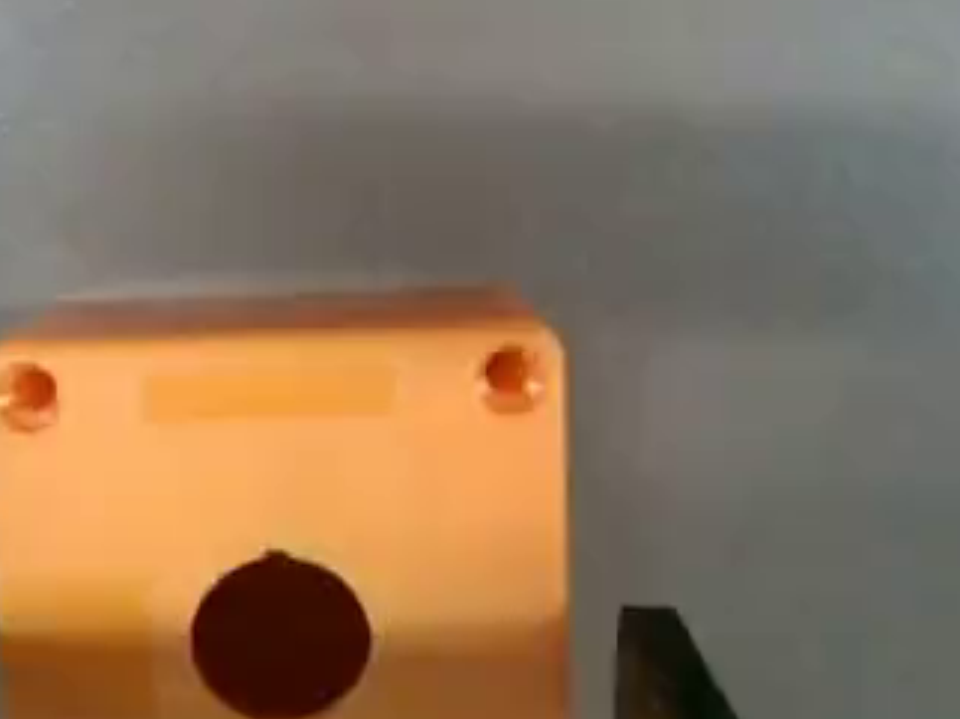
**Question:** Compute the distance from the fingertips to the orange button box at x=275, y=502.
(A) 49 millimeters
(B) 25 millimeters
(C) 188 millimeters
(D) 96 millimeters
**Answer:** B

